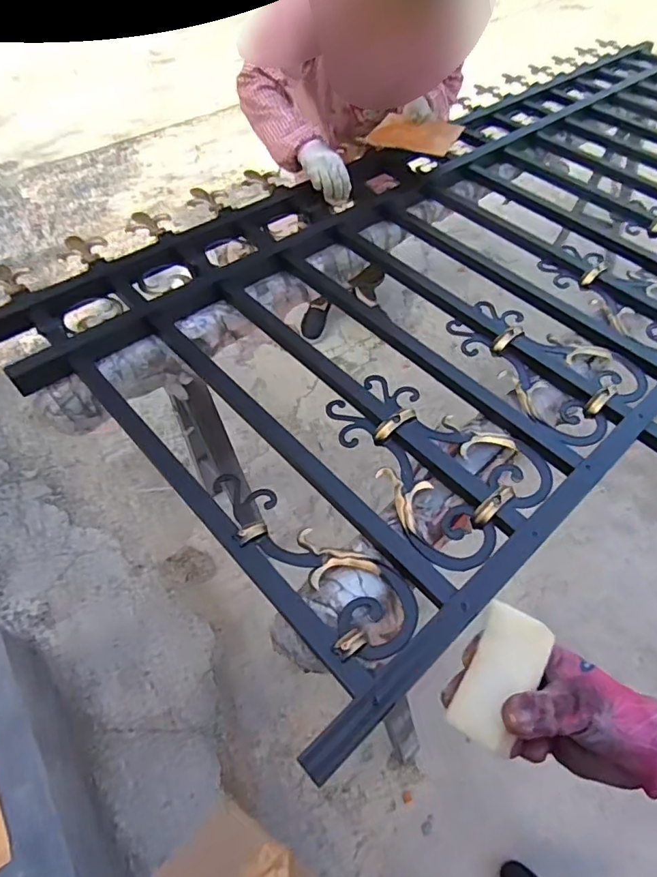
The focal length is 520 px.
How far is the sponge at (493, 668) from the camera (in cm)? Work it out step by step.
Opposite edges: (526, 613), (475, 743)
Real span ≈ 9.0 cm
Apparent span = sqrt((526 - 475)^2 + (743 - 613)^2) = 140 px
Distance = focal length * real span / apparent span = 520 * 9.0 / 140 = 33.4 cm
